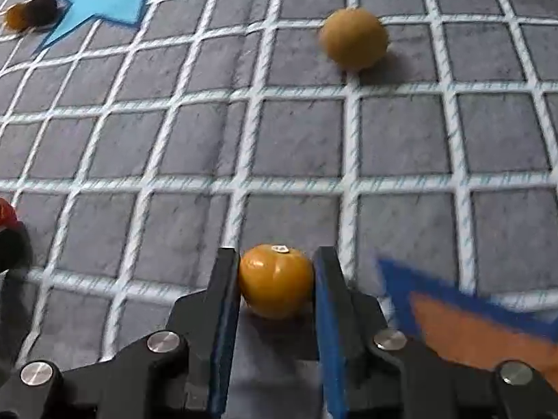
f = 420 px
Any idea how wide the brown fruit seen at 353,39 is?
It measures about 2.6 cm.
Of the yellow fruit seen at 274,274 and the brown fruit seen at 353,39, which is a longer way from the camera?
The brown fruit is the farther one.
